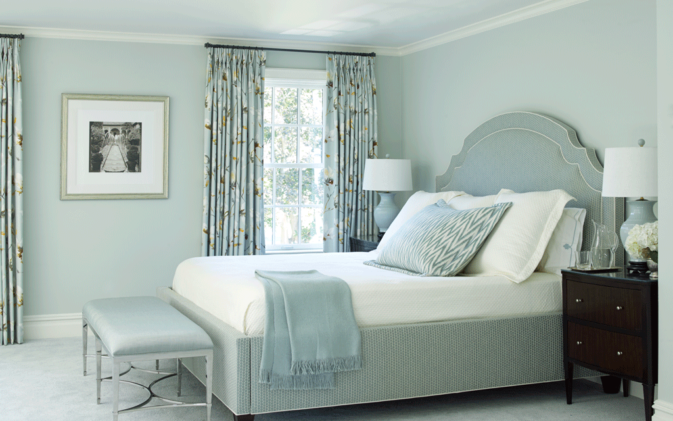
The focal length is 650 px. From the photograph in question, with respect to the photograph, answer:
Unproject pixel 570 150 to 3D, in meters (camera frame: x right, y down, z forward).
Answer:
(1.39, -0.35, 3.87)

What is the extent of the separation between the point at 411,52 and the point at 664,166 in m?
3.08

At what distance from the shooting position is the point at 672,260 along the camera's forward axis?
2857mm

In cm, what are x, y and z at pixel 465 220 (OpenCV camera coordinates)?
(72, 5, 363)

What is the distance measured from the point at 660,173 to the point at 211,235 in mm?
3386

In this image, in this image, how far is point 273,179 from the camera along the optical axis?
559 centimetres

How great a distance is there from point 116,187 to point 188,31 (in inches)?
53.0

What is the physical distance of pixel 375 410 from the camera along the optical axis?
3.34m

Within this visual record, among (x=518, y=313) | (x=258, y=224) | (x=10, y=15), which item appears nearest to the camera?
(x=518, y=313)

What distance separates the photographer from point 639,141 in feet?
11.1

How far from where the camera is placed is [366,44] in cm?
554

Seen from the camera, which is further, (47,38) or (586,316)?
(47,38)

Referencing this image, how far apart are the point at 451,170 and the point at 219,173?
6.04 feet

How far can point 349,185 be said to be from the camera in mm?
5598

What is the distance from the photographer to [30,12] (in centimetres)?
443

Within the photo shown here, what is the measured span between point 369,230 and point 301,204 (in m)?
0.63

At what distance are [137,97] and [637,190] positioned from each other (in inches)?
145

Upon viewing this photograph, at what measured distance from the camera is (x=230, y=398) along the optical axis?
291 centimetres

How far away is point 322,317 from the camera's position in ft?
9.73

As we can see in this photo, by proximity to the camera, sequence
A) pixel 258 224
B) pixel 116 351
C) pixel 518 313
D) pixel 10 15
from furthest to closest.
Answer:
pixel 258 224
pixel 10 15
pixel 518 313
pixel 116 351

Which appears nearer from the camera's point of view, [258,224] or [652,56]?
[652,56]

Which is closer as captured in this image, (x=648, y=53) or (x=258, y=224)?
(x=648, y=53)

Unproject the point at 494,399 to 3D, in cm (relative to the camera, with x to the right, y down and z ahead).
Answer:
(85, 102, 351)
